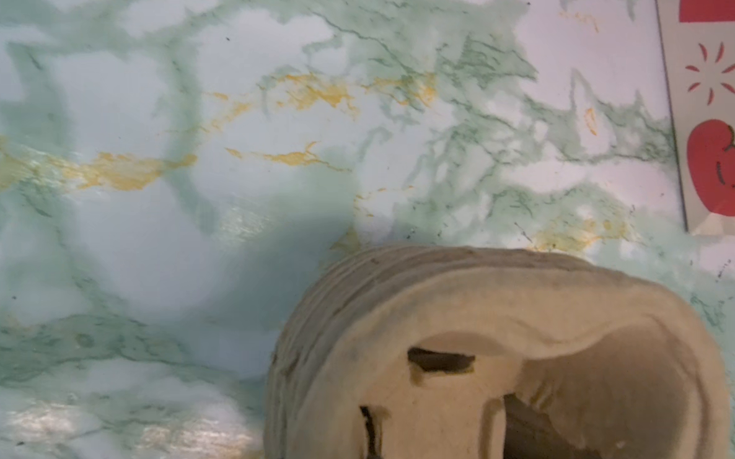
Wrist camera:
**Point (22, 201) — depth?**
0.113m

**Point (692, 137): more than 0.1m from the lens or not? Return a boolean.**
true

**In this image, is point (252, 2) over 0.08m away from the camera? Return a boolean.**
true

